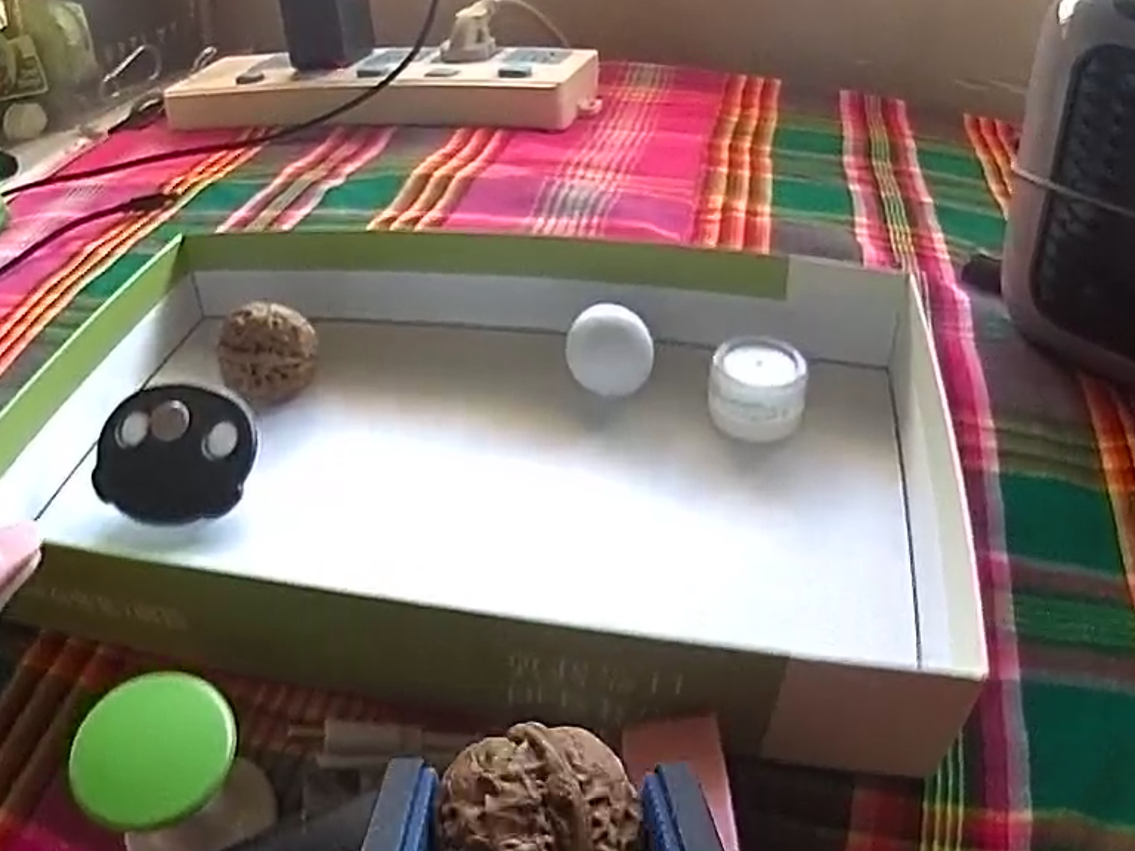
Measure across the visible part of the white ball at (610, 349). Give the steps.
Actual span ≈ 2.6 cm
Edge pixels: (610, 303), (610, 398)
Apparent span = 398 - 303 = 95 px
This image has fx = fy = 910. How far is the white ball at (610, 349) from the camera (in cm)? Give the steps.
Depth = focal length × actual span / apparent span = 910 × 2.6 / 95 = 24.9 cm
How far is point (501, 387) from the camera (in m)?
0.26
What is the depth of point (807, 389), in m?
0.26
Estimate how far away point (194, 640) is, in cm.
19.0
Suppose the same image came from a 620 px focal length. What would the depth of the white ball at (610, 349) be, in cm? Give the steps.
Depth = focal length × actual span / apparent span = 620 × 2.6 / 95 = 17.0 cm
